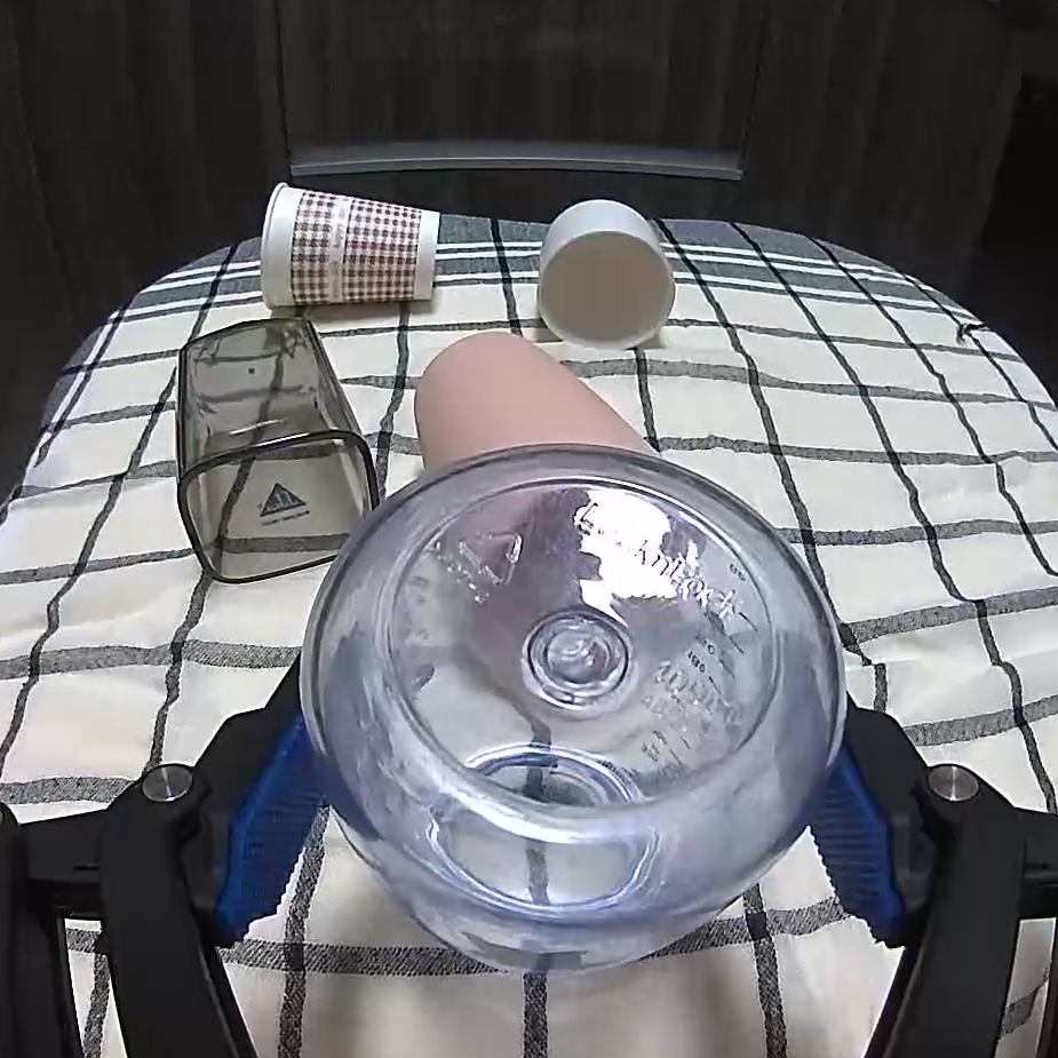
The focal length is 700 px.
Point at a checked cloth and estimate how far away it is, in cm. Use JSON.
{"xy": [1009, 609], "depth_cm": 23.9}
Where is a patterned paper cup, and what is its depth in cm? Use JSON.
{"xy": [328, 247], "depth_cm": 34.4}
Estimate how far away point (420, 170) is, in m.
0.83
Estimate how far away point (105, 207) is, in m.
0.78
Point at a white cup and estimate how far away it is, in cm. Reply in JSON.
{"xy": [609, 284], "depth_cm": 33.8}
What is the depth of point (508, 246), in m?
0.46
